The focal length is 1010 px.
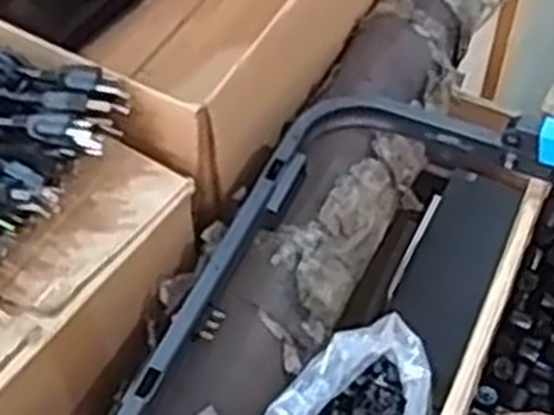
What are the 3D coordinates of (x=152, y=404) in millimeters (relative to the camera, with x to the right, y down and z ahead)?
(-95, 150, 768)

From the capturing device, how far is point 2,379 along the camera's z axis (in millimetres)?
746

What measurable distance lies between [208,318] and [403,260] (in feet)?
1.293

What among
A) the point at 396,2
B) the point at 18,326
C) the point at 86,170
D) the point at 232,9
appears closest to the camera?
the point at 18,326

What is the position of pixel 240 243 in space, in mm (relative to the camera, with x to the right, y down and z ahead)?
(-30, 30, 842)

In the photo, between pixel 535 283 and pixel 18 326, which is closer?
pixel 18 326

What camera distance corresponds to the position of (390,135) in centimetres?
97.1

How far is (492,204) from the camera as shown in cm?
115.4

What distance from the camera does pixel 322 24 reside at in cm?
102.1

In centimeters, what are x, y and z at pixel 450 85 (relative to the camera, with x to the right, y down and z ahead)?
(18.0, -12.6, 104.9)

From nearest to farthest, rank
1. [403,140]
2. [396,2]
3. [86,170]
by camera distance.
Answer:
[86,170], [403,140], [396,2]

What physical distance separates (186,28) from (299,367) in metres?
0.651

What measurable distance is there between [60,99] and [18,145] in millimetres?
50

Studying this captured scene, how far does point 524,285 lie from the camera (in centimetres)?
100.8

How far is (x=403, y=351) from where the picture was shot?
2.792 feet

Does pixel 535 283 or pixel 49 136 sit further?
pixel 535 283

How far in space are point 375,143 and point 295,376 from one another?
0.245 m

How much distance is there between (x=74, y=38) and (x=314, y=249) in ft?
1.915

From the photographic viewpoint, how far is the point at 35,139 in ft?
2.727

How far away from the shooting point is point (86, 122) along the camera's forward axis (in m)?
0.839

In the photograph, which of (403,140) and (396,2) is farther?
(396,2)

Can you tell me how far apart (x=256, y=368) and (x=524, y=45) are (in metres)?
1.650

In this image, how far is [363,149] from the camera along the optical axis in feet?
3.136
